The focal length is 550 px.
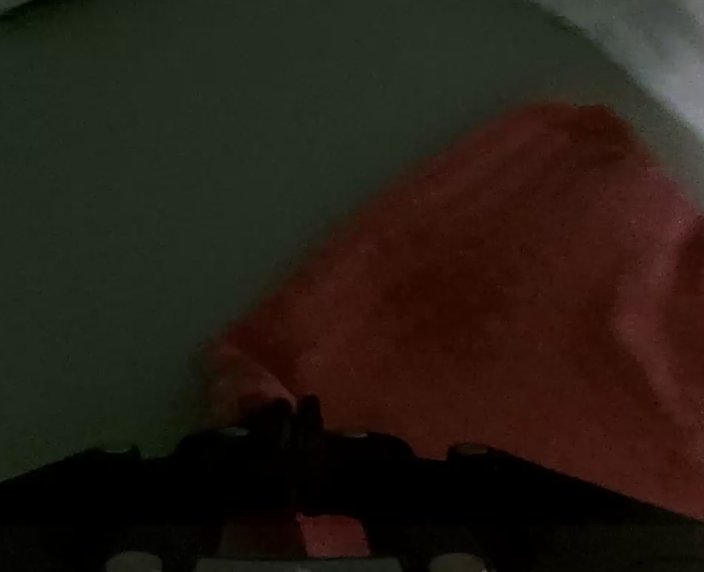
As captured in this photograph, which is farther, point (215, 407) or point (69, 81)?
point (69, 81)

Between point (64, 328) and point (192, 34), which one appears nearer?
point (64, 328)

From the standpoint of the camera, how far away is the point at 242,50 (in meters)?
0.292

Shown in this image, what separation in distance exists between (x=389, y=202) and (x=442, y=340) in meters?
0.073

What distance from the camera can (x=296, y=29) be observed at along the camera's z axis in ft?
1.054

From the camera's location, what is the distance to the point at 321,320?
0.224m

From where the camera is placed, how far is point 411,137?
0.307 meters

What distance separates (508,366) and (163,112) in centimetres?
20.3

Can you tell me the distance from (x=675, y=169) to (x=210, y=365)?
1.487ft

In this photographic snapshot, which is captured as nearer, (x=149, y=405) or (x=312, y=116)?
(x=149, y=405)

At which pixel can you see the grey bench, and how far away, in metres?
(75, 222), 0.205 metres

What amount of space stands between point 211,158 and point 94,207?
0.061 metres

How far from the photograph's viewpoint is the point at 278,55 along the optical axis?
301 millimetres

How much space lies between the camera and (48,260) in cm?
19.3

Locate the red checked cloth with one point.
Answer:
(552, 301)

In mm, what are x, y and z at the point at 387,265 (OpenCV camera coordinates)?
(16, -9, 249)

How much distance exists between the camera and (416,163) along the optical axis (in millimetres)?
298

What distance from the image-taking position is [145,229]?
0.216 m

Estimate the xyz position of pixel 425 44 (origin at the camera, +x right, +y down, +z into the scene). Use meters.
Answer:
(0.055, -0.171, 0.368)
